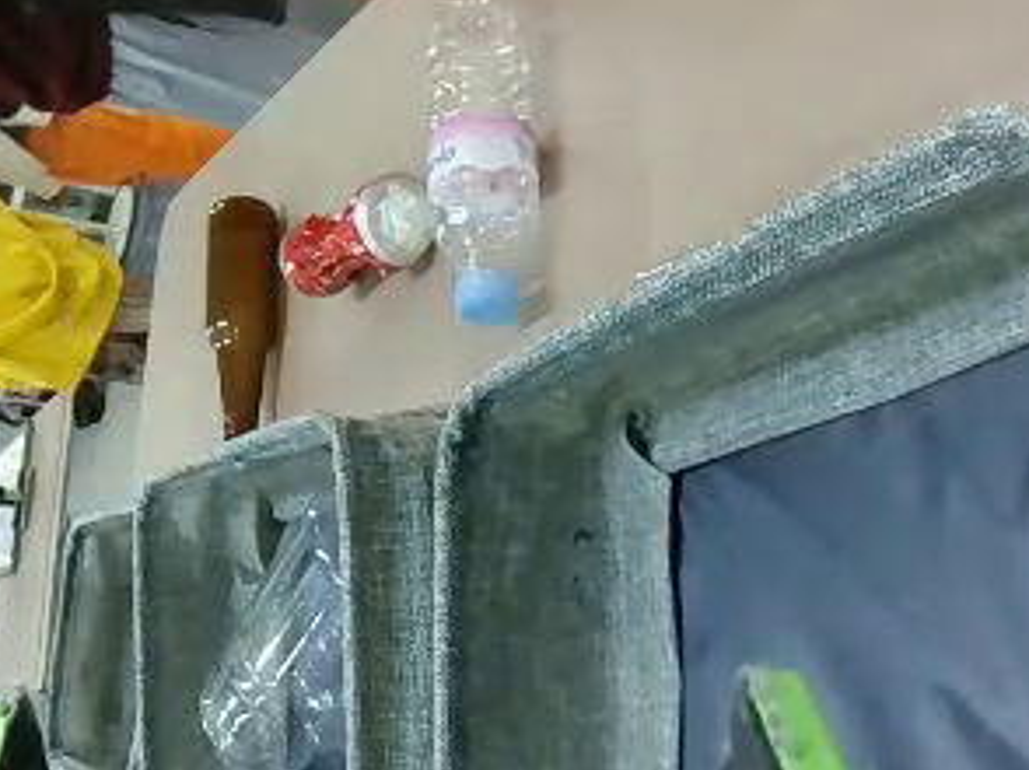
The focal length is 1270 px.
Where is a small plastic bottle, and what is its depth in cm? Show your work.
Pixel: (477, 54)
Edges: (427, 163), (535, 158)
Apparent size = sqrt((535 - 427)^2 + (163 - 158)^2) = 108 px
Actual size: about 5.2 cm
Distance = focal length * actual size / apparent size = 1270 * 5.2 / 108 = 61.1 cm
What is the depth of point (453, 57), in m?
0.618
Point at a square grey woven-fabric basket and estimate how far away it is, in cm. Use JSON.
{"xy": [355, 467], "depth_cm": 54.8}
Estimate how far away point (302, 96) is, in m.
0.973
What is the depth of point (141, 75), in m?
2.254
